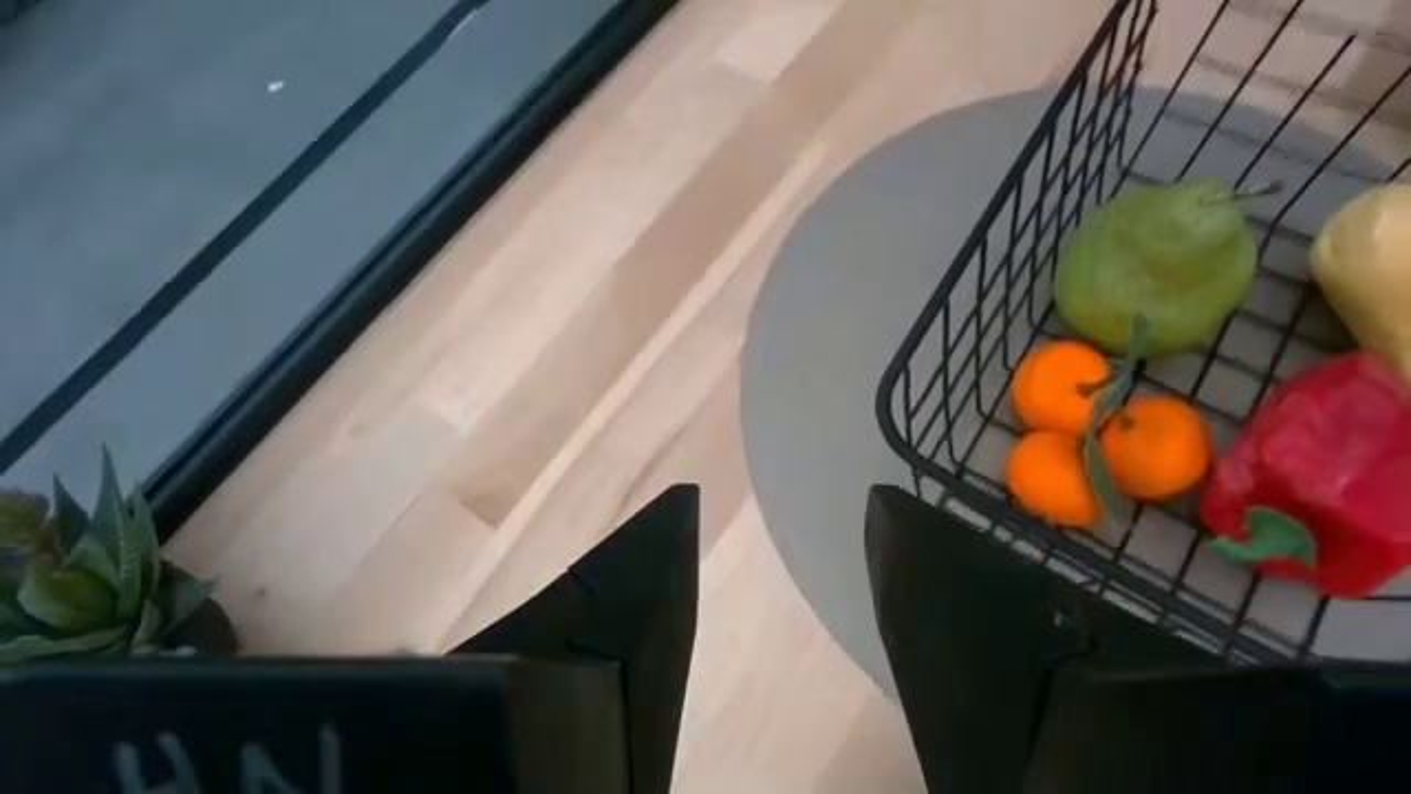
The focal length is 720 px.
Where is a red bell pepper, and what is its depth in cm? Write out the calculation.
Location: (1306, 499)
Edges: (1305, 369), (1305, 578)
Size in the image = 578 - 369 = 209 px
Actual size ≈ 8.1 cm
Depth = focal length · actual size / size in the image = 720 · 8.1 / 209 = 27.9 cm
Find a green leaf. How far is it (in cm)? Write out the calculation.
Location: (67, 596)
Edges: (58, 626), (77, 570)
Size in the image = √((77 - 58)² + (626 - 570)²) = 59 px
Actual size ≈ 2.1 cm
Depth = focal length · actual size / size in the image = 720 · 2.1 / 59 = 25.6 cm
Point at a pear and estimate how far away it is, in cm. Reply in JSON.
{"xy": [1363, 239], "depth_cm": 30.8}
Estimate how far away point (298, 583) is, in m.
0.361
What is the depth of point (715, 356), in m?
0.388
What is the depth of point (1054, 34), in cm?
45.3
